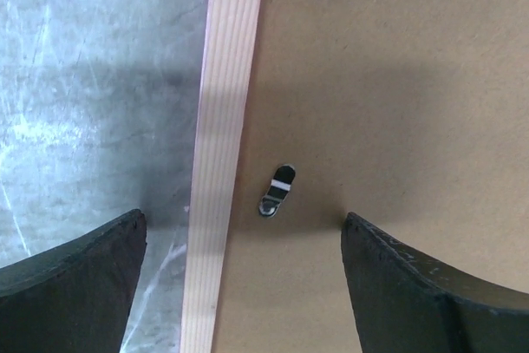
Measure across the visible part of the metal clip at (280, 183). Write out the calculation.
True span ≈ 2.4 cm
Opposite edges: (264, 217), (290, 165)
Span in pixels = √((290 − 264)² + (217 − 165)²) = 58 px
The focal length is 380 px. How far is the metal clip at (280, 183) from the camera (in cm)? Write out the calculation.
Distance = focal length × true span ÷ span in pixels = 380 × 2.4 ÷ 58 = 15.7 cm
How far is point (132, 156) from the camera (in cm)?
13.9
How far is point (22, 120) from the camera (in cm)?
12.7
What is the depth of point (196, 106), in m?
0.133
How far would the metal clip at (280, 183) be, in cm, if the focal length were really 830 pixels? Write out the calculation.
Distance = focal length × true span ÷ span in pixels = 830 × 2.4 ÷ 58 = 34.3 cm
